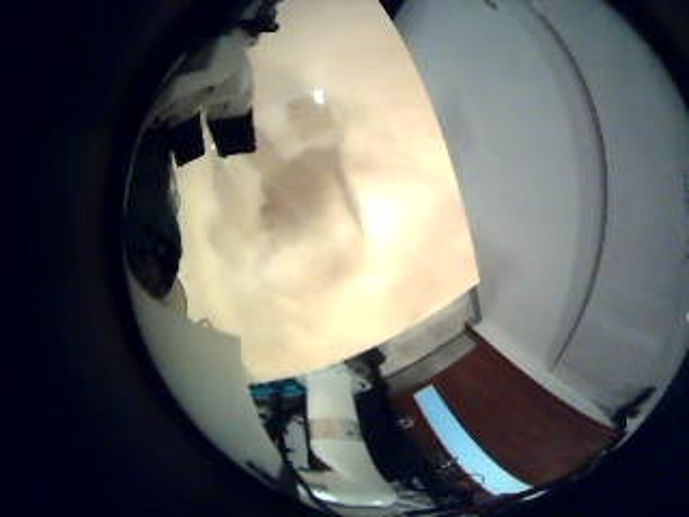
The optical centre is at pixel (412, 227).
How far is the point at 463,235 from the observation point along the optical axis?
0.261 m

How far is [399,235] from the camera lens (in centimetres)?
21.6

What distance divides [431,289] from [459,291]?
0.064m

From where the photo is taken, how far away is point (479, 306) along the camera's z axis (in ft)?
4.321

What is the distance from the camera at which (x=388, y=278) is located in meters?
0.220

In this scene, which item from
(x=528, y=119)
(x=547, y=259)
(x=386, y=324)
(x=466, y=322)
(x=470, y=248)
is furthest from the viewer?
(x=466, y=322)

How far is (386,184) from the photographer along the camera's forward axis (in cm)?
19.8

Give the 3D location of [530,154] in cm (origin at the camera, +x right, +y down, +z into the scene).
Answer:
(41.8, -26.3, 46.5)

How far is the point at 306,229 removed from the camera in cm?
16.9

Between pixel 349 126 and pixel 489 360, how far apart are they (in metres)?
1.680

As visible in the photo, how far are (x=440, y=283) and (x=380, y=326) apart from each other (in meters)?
0.120

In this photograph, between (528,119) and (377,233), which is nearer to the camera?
(377,233)

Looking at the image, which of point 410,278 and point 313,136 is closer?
point 313,136

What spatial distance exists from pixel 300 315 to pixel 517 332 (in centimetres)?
133.6

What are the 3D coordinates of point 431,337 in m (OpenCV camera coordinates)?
(0.161, 0.981, 1.272)

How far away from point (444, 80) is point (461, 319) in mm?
1806

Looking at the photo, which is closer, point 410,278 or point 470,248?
point 410,278

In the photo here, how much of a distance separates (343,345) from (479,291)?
1.262 m

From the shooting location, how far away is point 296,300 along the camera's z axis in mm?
173

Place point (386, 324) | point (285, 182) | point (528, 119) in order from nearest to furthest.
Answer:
point (285, 182) < point (386, 324) < point (528, 119)

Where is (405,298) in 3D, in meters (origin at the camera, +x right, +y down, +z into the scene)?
(-0.012, 0.109, 0.236)

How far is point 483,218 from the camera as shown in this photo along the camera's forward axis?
86.6 cm

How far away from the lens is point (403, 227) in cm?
21.7
